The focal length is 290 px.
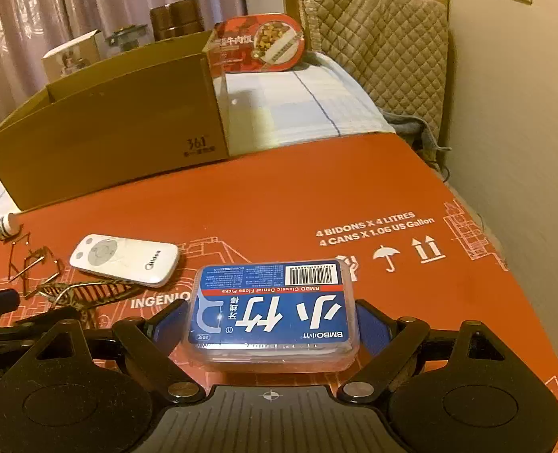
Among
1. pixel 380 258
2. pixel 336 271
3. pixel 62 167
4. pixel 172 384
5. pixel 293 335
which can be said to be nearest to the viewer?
pixel 172 384

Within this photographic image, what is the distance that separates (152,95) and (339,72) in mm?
393

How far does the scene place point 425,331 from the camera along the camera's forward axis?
0.268ft

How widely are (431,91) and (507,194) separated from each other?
0.35m

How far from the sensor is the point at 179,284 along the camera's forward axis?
0.715ft

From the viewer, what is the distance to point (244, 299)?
0.13 meters

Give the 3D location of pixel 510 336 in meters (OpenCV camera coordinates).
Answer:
(0.165, 0.077, 0.154)

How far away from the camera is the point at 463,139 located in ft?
2.46

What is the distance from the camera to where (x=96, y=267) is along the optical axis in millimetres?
218

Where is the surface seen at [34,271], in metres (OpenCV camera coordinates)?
(-0.261, 0.048, 0.238)

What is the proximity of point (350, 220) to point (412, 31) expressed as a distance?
662 mm

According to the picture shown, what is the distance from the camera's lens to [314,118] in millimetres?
389

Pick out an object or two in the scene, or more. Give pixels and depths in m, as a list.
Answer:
- red printed mat (311,194): 0.278 m
- red food tray (259,41): 0.527 m
- quilted chair (383,48): 0.616 m
- checked cloth (294,103): 0.433 m

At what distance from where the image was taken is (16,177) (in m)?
0.28

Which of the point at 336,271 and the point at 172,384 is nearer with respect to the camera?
the point at 172,384

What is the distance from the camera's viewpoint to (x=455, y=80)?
696 millimetres

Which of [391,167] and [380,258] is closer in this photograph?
[380,258]

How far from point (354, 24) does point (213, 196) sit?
22.77 inches
